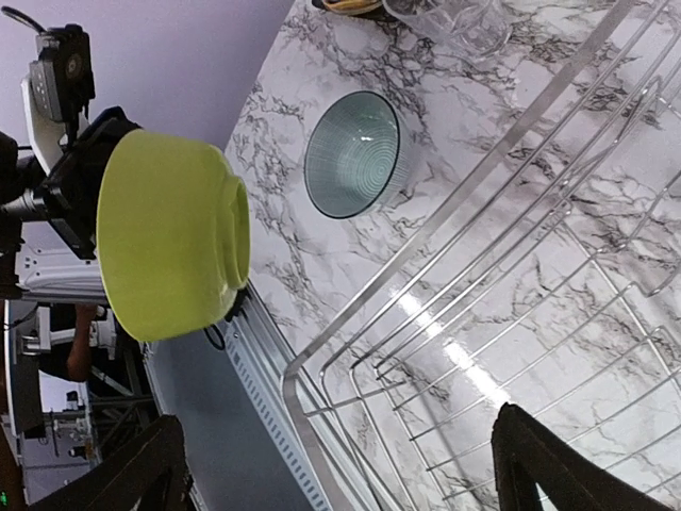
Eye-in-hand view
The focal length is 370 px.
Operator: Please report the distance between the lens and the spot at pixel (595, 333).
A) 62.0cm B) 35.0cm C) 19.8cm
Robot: C
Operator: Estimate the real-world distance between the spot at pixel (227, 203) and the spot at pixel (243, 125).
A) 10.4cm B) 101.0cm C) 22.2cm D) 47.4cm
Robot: D
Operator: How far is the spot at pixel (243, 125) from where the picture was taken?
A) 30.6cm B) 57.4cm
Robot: B
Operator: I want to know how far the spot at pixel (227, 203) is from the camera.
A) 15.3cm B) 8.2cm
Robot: A
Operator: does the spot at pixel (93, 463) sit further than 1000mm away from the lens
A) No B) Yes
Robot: B
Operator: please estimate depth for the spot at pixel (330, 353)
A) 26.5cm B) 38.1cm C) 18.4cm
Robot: B
